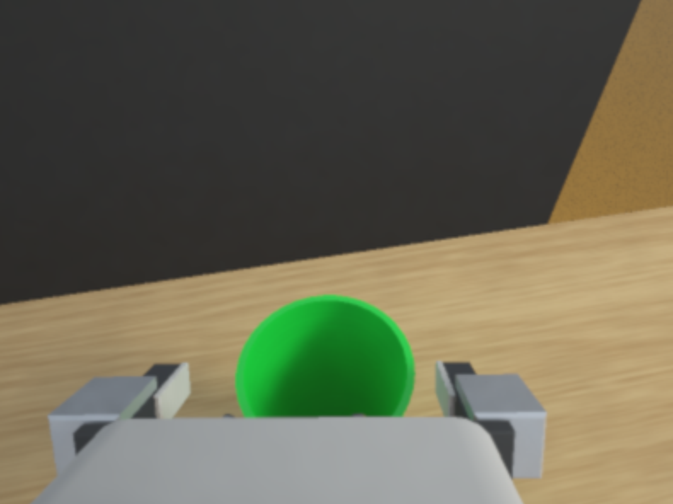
Is the cup near 326,361 nearer the camera than the surface at 496,264 is?
Yes.
Based on this photo, what's the distance between the surface at 581,114 and the cup near 326,361 (cm)?
Somewhere around 53.6 cm.
Work out how far the surface at 435,346 is from the camera's viewpoint. [cm]
That's 30.0 cm.
